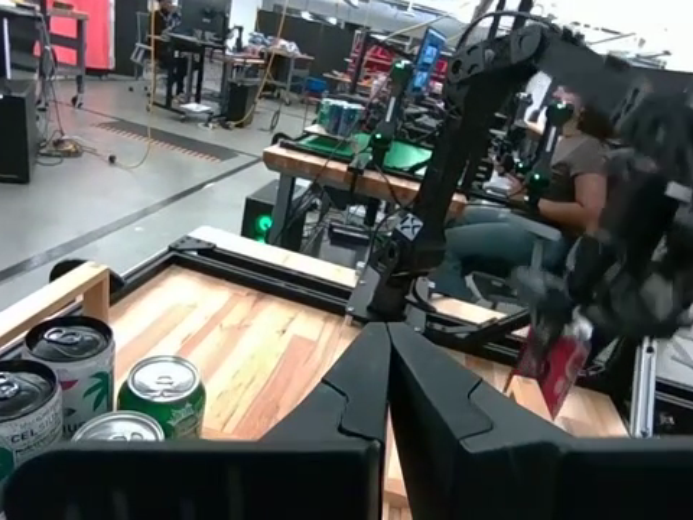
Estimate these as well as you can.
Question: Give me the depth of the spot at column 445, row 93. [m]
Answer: The spot at column 445, row 93 sits about 0.62 m away.

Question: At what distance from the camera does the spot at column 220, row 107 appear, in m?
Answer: Around 5.23 m.

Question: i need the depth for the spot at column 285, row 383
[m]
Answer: Its depth is about 0.57 m.

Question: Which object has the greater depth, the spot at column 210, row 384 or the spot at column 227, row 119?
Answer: That would be the spot at column 227, row 119.

